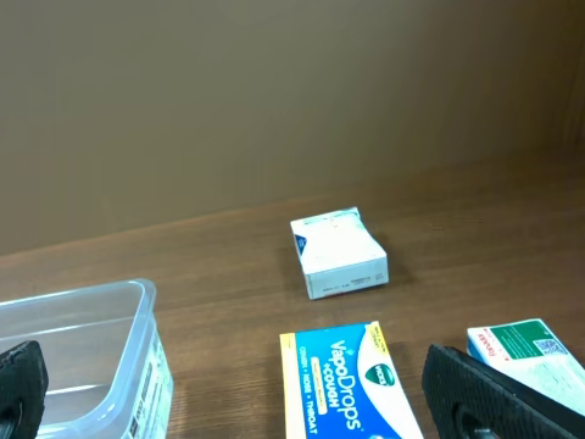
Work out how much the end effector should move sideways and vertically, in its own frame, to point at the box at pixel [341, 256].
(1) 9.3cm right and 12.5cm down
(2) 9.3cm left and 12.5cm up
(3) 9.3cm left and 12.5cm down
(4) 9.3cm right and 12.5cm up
1
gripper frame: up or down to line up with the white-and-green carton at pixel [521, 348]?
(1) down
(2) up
1
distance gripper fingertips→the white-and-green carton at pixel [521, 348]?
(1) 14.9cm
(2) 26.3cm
2
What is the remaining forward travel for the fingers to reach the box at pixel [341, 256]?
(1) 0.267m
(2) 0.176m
1
